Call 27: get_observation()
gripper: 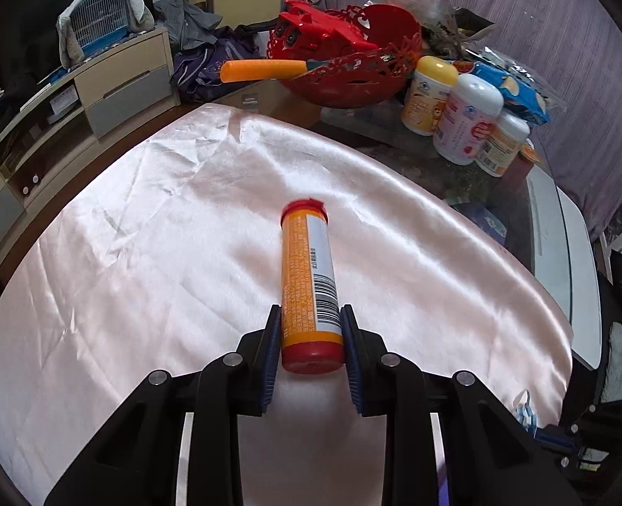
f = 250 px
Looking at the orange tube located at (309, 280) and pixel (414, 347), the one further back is pixel (414, 347).
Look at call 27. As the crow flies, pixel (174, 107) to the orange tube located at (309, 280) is 142.0 cm.
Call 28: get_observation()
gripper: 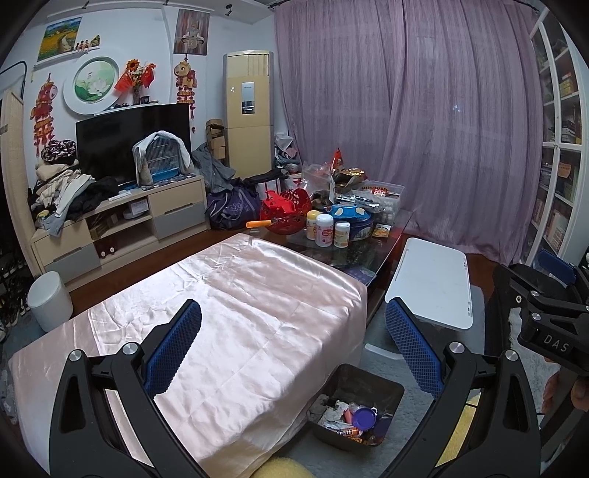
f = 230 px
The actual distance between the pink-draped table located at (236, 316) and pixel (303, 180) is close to 74.8 cm.
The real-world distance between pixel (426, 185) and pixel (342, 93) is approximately 110.5 cm.
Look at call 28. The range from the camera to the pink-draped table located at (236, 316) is 48.8 cm.
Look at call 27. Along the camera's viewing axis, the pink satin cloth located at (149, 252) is 16.3 cm out.
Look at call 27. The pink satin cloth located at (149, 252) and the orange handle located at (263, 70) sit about 19.5 cm from each other.
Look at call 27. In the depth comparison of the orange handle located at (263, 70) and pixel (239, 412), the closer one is pixel (239, 412).
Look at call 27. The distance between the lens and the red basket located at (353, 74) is 21.0 cm.
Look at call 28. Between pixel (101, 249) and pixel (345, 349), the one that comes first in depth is pixel (345, 349).
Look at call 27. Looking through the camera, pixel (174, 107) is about 104.0 cm away.
